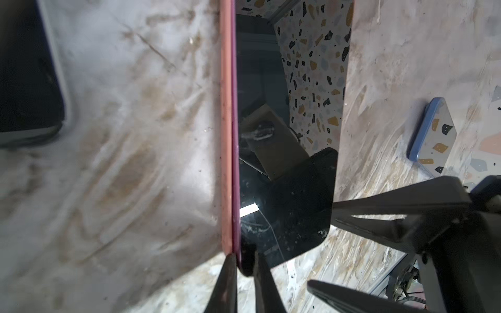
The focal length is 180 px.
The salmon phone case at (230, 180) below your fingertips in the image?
No
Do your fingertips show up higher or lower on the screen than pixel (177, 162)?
Lower
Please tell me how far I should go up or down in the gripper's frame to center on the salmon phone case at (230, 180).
Up 4.3 centimeters
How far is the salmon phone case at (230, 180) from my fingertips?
About 4.5 centimeters
